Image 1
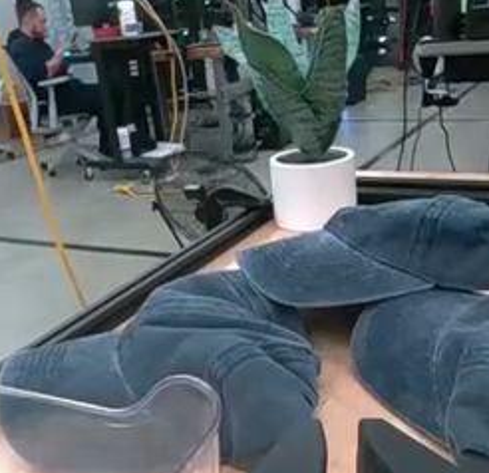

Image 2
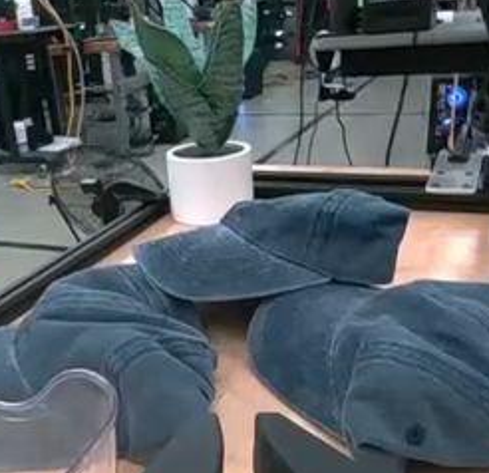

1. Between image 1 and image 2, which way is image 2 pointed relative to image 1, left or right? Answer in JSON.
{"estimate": "right"}
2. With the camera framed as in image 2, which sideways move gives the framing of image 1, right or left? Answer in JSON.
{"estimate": "left"}
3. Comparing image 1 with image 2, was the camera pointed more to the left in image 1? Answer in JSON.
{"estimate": "yes"}
